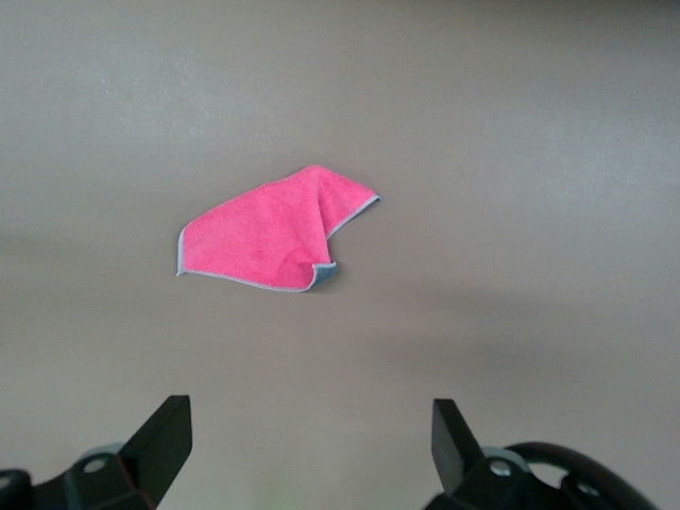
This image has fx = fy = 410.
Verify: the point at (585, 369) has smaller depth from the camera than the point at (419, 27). no
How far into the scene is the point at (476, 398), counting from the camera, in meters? 0.615 meters
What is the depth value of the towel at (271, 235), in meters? 0.561 meters
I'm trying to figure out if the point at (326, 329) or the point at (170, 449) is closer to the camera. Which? the point at (170, 449)
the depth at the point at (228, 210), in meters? 0.555 meters
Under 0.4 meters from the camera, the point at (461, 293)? no
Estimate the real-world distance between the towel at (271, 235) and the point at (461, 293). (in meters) 0.280 meters
